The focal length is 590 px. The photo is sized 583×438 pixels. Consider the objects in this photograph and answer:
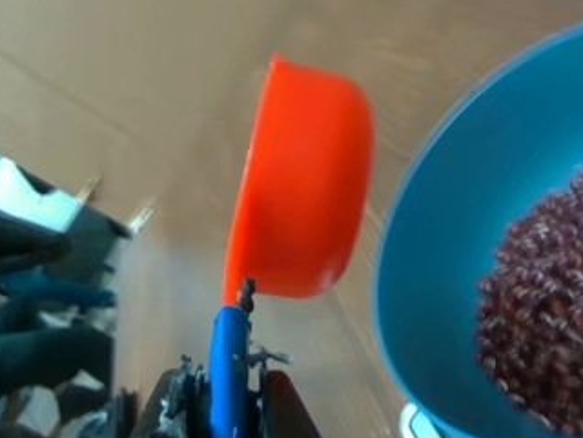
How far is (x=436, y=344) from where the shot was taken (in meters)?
0.264

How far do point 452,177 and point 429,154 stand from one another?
17 millimetres

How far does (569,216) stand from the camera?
0.899 ft

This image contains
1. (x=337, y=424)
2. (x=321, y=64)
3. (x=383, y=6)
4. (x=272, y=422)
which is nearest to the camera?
(x=272, y=422)

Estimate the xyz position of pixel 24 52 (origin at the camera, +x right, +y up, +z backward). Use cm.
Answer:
(-41.2, 25.7, -86.9)

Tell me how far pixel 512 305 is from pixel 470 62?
273mm

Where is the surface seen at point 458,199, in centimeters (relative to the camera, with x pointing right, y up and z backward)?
(8.1, 1.0, -29.6)

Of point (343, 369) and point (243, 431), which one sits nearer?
point (243, 431)

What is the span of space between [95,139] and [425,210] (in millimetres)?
788

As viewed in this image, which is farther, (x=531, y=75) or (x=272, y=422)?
(x=531, y=75)

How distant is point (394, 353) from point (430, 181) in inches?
3.50

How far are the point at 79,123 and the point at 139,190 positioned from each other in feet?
0.515

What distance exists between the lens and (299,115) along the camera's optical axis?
14.8 centimetres

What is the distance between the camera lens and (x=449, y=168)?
292 mm

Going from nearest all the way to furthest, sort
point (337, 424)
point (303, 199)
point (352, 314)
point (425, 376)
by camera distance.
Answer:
1. point (303, 199)
2. point (425, 376)
3. point (337, 424)
4. point (352, 314)

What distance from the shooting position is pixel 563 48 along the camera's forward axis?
0.250m

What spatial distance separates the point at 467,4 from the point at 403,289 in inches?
13.82

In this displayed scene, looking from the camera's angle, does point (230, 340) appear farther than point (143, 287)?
No

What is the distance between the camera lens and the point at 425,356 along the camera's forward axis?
255 millimetres

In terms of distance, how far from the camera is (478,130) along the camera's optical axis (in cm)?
28.6

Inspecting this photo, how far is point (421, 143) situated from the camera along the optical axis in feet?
1.578

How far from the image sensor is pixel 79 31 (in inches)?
34.44

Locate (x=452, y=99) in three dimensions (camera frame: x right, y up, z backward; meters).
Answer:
(0.127, 0.095, -0.475)
